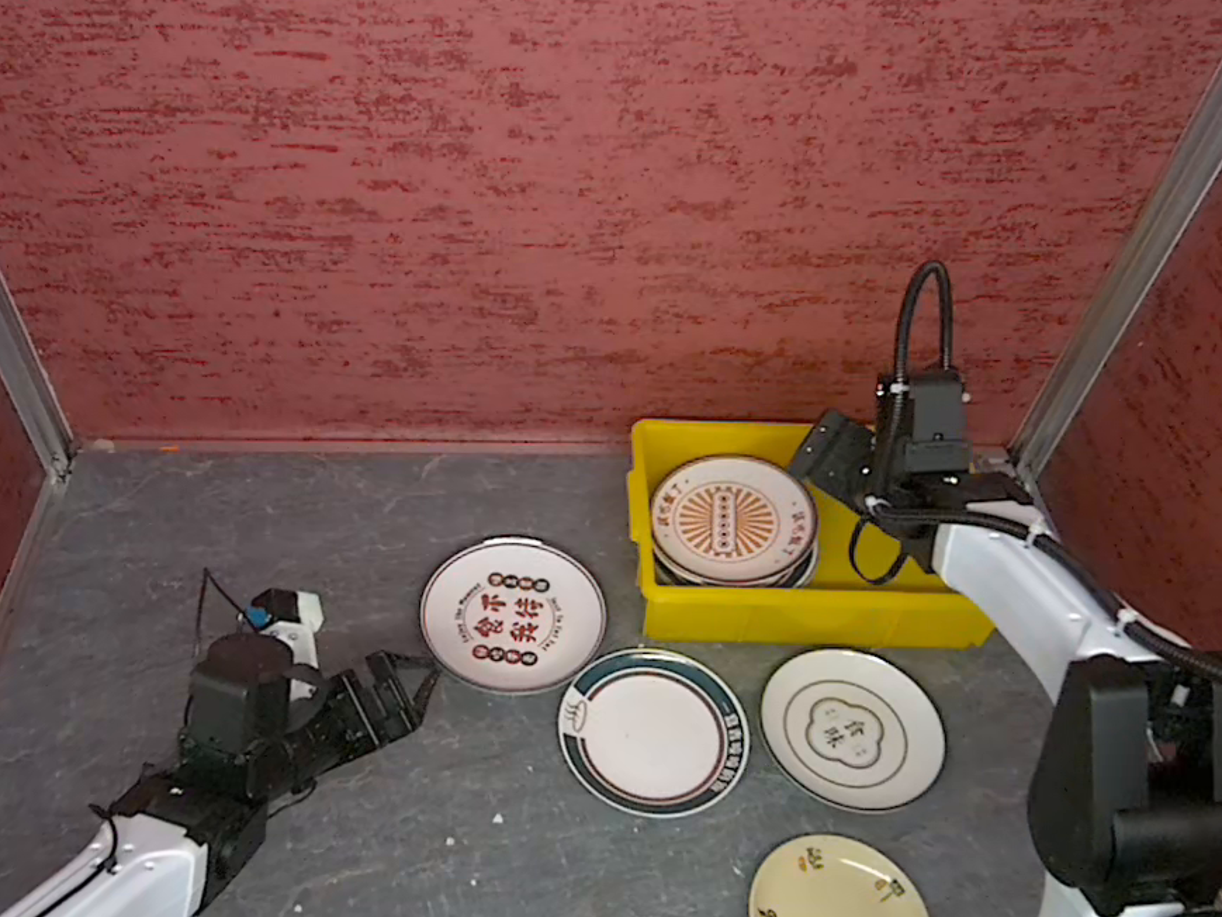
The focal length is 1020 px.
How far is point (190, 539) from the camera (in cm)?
115.7
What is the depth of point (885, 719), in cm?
101.0
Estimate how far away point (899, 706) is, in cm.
101.6
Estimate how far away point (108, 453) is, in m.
1.256
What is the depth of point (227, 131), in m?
0.965
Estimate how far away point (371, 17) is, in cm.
88.3
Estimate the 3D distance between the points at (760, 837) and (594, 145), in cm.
66.5
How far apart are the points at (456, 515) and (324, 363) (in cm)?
23.4
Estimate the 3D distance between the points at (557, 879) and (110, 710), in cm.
47.2
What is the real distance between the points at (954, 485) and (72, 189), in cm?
86.6
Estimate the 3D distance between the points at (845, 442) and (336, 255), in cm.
55.0
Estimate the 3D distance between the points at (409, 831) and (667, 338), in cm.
61.0
